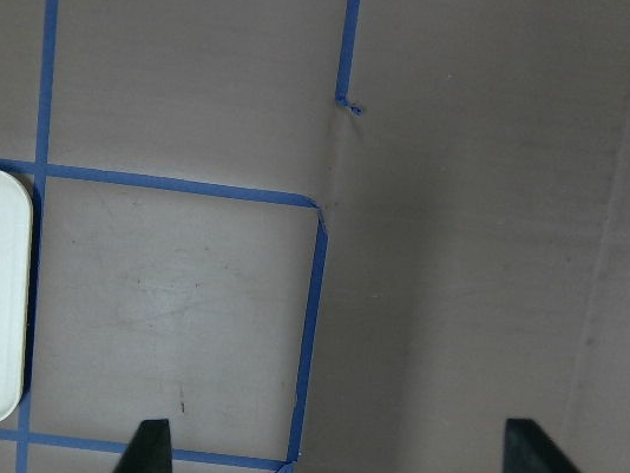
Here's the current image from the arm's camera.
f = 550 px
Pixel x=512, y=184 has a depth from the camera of 47 cm.
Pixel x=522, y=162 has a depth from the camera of 46 cm.
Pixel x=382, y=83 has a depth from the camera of 45 cm.
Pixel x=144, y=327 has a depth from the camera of 47 cm.
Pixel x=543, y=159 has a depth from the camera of 46 cm.
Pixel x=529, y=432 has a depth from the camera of 14 cm.
